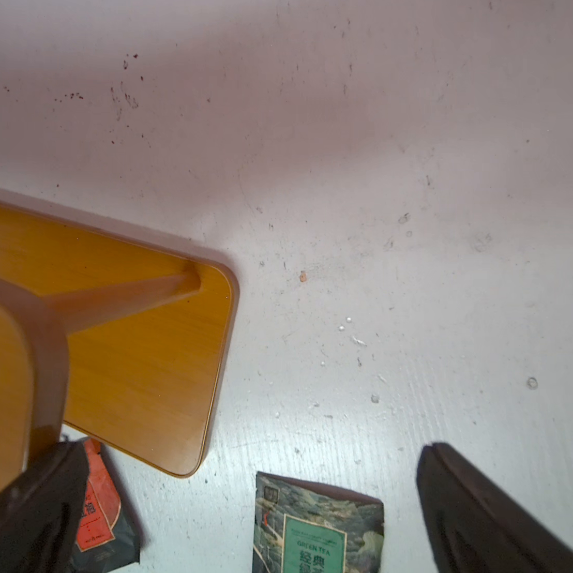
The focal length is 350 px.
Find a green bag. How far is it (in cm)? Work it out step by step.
Position in the image: (315, 526)
Opposite edges: (255, 524), (383, 529)
Apparent span = √((383 − 255)² + (529 − 524)²) = 128 px
Real span ≈ 7.9 cm
Distance from the camera = focal length × real span / apparent span = 350 × 7.9 / 128 = 21.6 cm
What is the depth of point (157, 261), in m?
0.226
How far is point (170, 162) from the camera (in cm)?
22.9
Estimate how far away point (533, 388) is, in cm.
17.7
